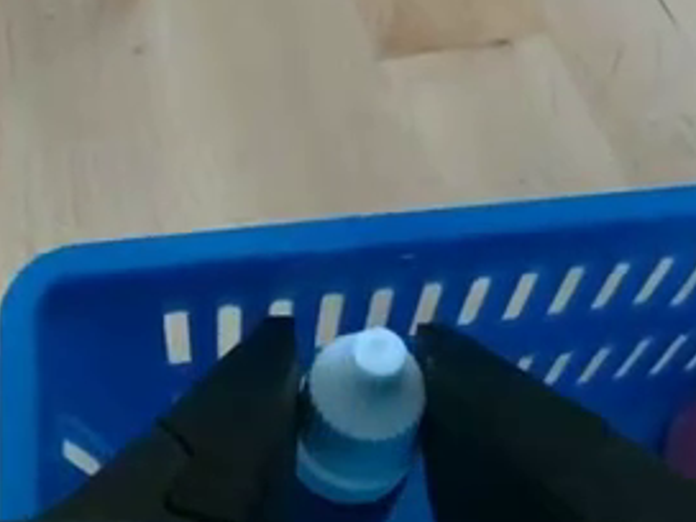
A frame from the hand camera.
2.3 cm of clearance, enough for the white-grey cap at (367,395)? yes
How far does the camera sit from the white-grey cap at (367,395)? approximately 9.2 cm
